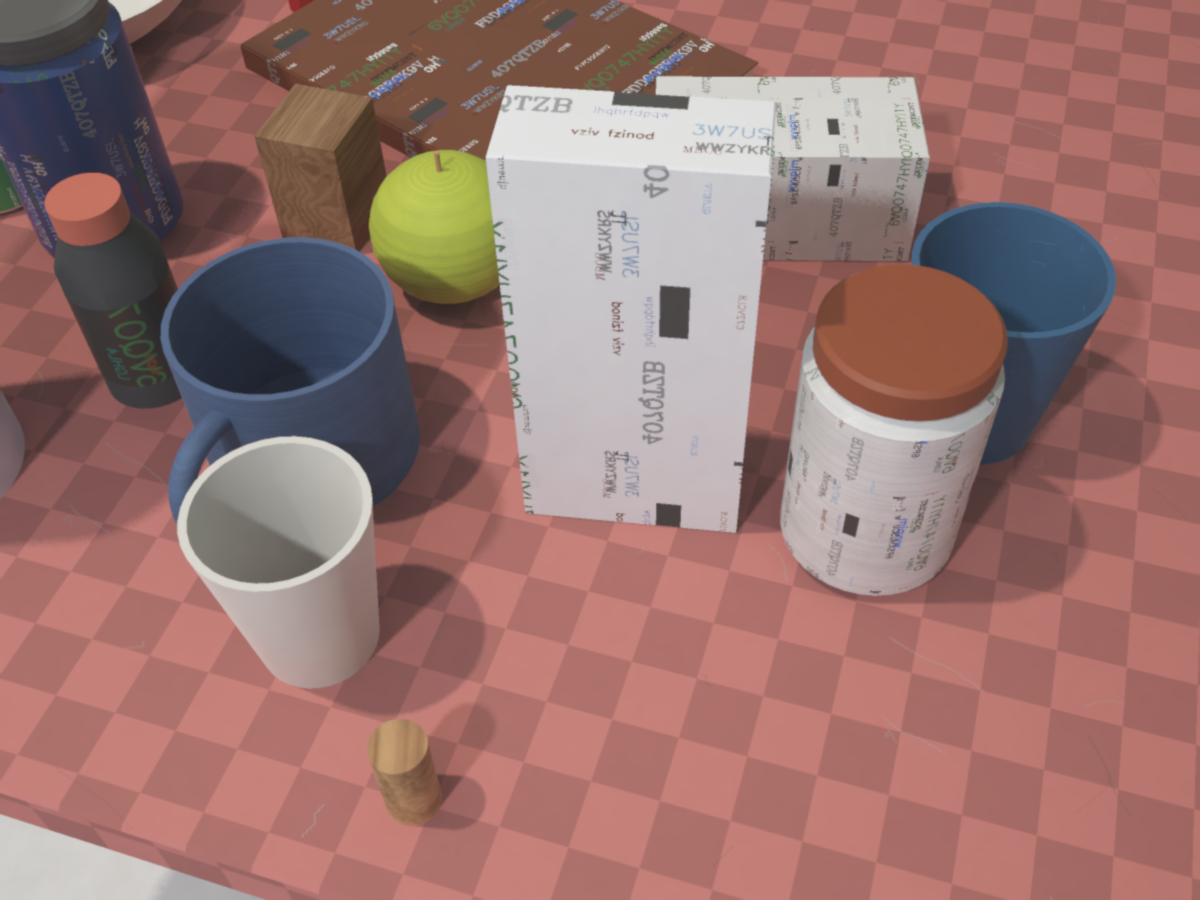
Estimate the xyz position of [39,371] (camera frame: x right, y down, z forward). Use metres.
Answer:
(-0.262, -0.037, 0.609)

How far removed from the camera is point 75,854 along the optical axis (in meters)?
1.122

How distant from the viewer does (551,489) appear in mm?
534

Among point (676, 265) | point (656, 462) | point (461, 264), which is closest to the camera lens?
point (676, 265)

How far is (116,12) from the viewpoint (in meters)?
0.598

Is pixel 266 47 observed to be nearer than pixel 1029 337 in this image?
No

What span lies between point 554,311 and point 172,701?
0.689ft

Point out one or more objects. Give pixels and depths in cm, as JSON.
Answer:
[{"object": "block", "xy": [322, 164], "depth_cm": 61.4}, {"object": "cylinder", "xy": [404, 771], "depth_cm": 43.2}]

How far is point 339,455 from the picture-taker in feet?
1.527

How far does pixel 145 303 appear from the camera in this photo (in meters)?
0.551

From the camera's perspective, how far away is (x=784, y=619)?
51.4cm

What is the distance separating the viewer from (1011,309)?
22.14 inches

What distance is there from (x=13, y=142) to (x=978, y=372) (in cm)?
43.9

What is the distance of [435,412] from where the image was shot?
0.587m

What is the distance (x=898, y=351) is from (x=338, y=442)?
0.719 ft

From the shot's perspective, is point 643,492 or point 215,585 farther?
point 643,492

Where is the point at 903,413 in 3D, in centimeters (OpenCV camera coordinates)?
(10.1, -1.2, 43.4)

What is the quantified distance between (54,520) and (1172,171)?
0.574m
